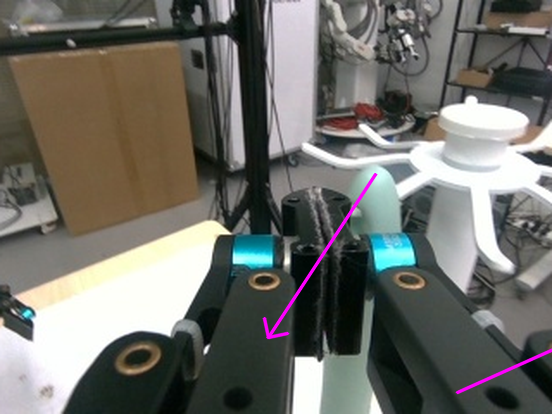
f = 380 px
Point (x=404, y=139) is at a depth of 10 feet.
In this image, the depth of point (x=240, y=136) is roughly 7 feet.
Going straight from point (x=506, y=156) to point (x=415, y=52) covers 10 feet.
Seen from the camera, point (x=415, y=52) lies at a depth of 9 feet.
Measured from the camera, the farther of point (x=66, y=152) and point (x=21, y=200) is point (x=21, y=200).
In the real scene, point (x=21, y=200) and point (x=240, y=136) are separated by 4 feet, point to point.
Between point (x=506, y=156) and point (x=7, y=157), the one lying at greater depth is point (x=7, y=157).
